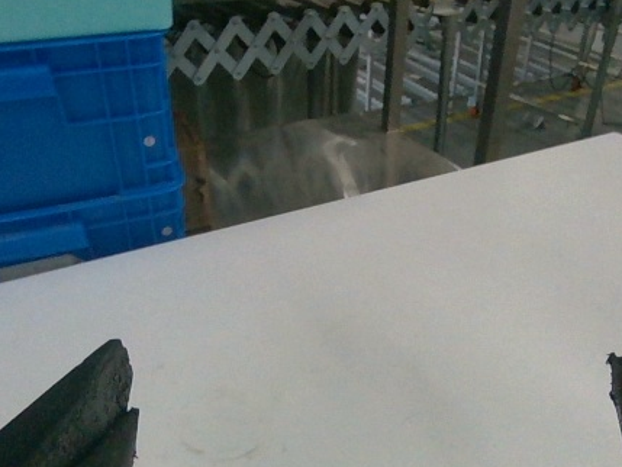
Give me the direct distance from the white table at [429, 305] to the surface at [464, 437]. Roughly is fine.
15 centimetres
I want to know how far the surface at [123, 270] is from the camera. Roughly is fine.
58 centimetres
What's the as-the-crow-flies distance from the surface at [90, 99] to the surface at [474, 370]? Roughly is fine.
42 centimetres
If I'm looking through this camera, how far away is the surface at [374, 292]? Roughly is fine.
56 centimetres
